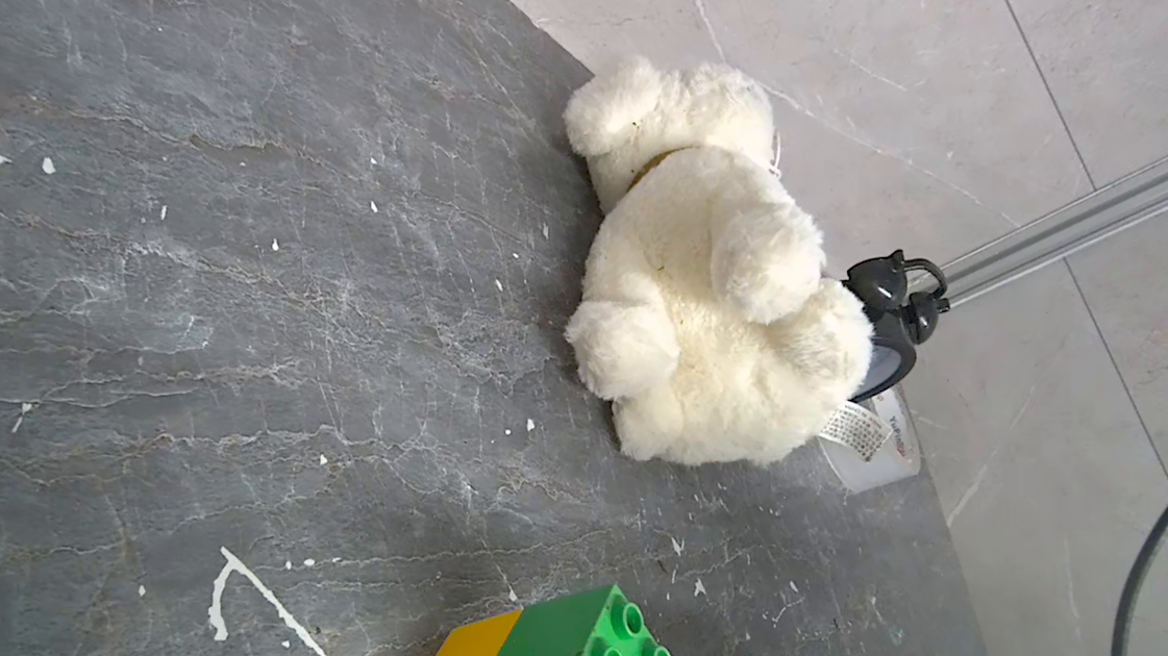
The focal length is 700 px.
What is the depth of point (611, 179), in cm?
41.9
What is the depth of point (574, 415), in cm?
35.5
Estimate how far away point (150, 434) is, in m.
0.208
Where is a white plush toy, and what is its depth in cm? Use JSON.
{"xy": [723, 344], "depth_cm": 35.1}
